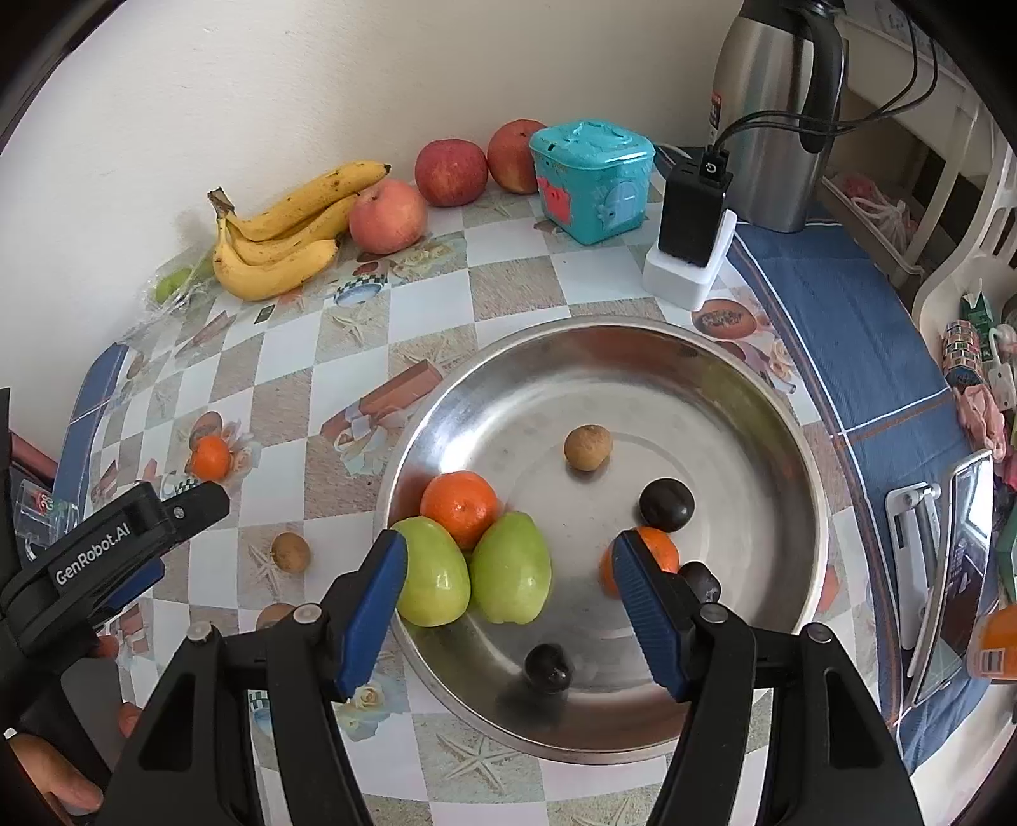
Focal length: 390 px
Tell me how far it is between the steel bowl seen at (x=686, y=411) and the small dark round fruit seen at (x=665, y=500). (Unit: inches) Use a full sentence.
The distance separating the steel bowl seen at (x=686, y=411) and the small dark round fruit seen at (x=665, y=500) is roughly 2.6 in.

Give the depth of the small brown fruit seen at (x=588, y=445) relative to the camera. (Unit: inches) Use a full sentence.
Relative to the camera, the small brown fruit seen at (x=588, y=445) sits at a depth of 7.8 in.

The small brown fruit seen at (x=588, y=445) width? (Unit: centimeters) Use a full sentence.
Side to side, the width of the small brown fruit seen at (x=588, y=445) is about 2.5 cm.

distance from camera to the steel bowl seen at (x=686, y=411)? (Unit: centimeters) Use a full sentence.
From where the picture was taken, the steel bowl seen at (x=686, y=411) is about 21.4 cm away.

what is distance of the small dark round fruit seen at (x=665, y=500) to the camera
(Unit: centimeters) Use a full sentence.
The small dark round fruit seen at (x=665, y=500) lies at roughly 17.8 cm from the camera.

